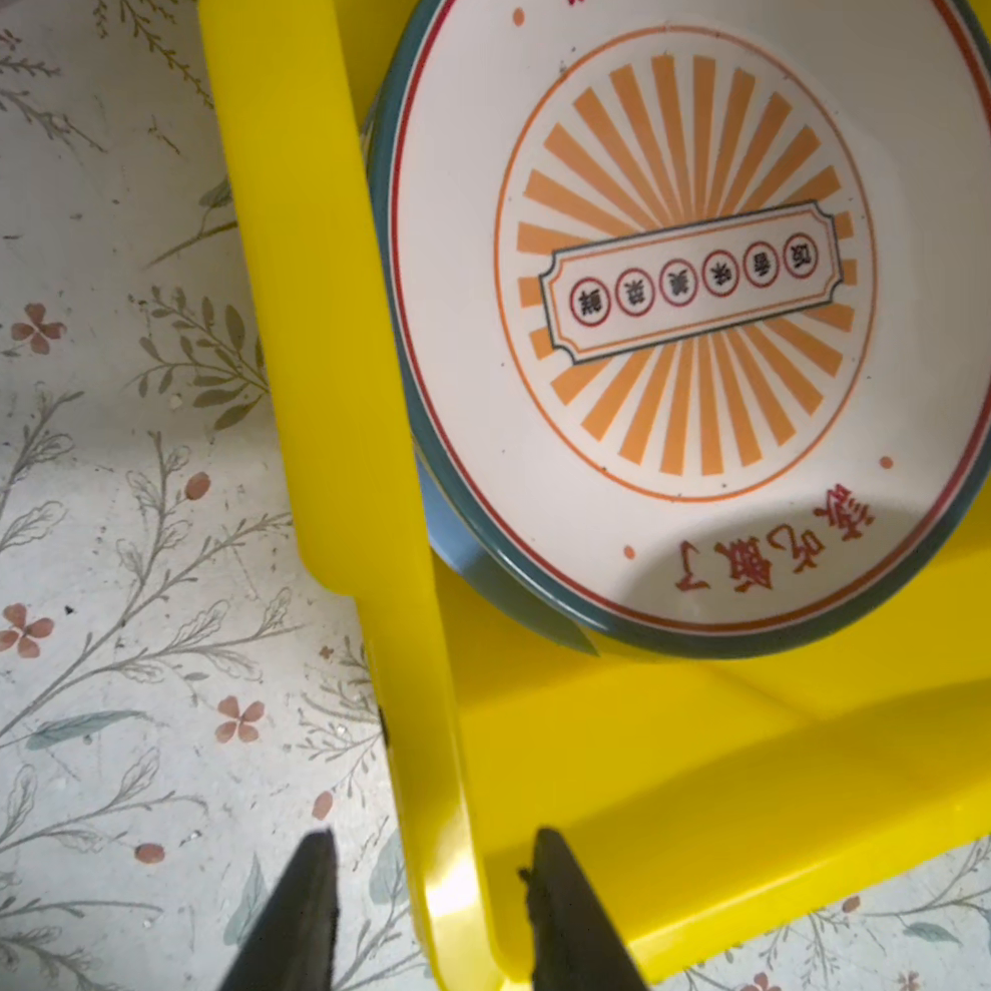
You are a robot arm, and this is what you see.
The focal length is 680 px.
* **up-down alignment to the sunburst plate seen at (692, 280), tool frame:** Up 1.9 inches
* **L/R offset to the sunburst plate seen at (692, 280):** Right 3.1 inches
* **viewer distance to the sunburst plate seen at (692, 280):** 7.7 inches
